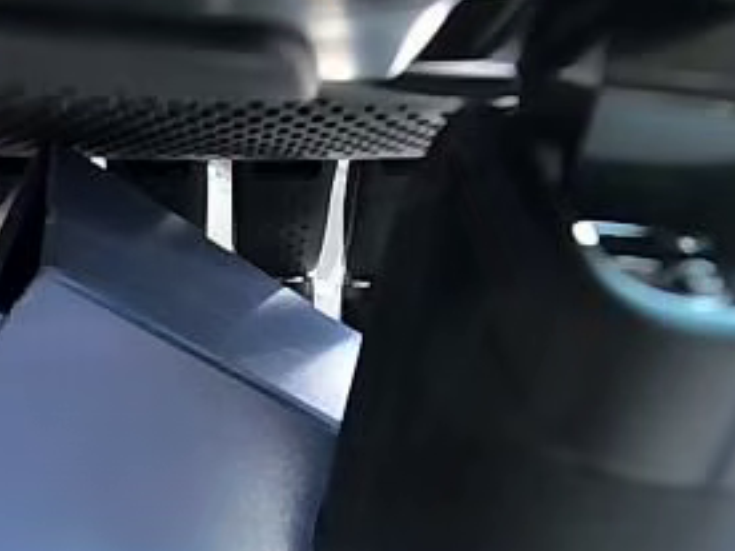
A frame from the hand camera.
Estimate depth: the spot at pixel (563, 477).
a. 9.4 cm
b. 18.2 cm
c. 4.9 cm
c
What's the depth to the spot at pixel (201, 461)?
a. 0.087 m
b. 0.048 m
a
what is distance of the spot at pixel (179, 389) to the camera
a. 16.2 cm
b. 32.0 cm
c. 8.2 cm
c
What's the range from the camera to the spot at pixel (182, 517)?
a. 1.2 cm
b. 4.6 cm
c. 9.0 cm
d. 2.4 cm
c
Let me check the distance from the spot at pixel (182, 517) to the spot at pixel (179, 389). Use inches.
0.7 in
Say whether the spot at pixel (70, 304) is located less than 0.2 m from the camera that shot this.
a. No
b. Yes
b
